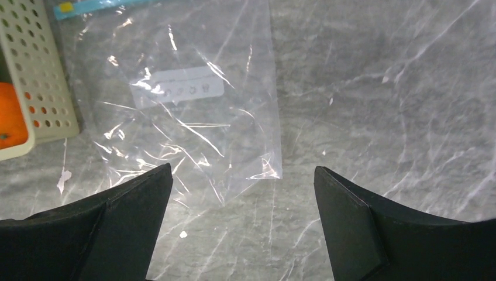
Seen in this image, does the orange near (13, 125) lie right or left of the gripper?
left
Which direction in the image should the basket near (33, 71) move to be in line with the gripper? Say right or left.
right
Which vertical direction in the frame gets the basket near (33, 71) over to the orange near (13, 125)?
down
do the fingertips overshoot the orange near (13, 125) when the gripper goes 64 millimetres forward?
No
